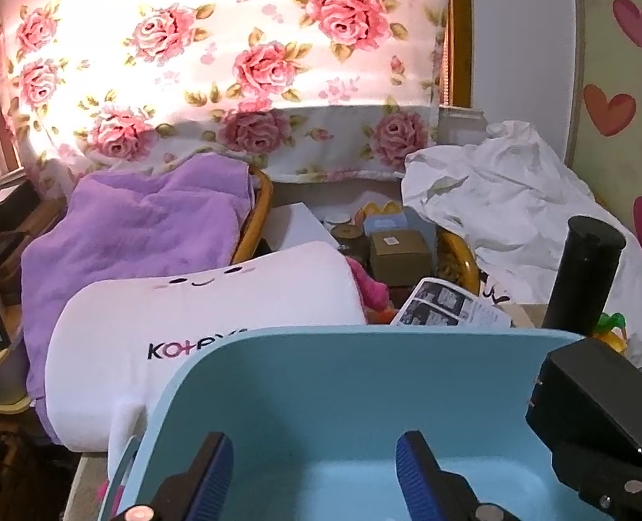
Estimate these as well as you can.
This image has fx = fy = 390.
more remote of the point at (342,45) and the point at (138,316) - the point at (342,45)
the point at (433,475) depth - 8.7 centimeters
depth of the point at (290,42) - 92.6 centimeters
distance from camera to the point at (243,499) - 27.4 centimeters
distant one of the point at (293,290), the point at (472,56) - the point at (472,56)
